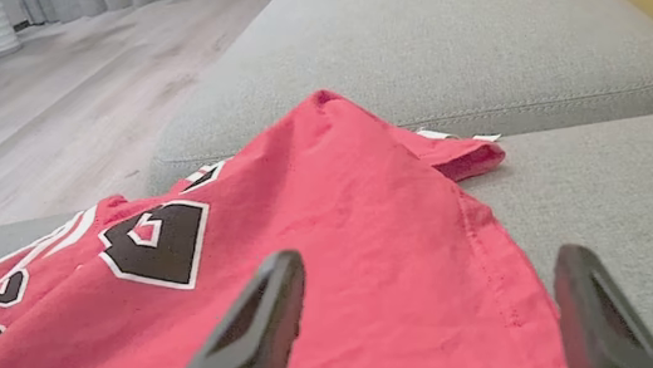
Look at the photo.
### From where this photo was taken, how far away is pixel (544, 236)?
0.266 m

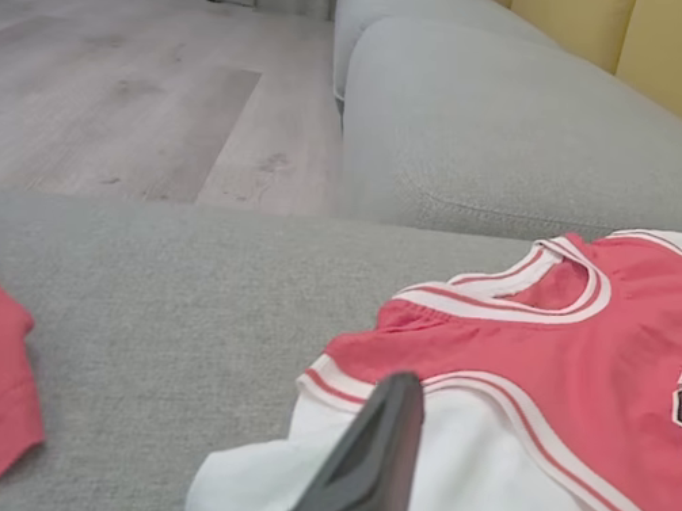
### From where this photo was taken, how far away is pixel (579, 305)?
0.318 m

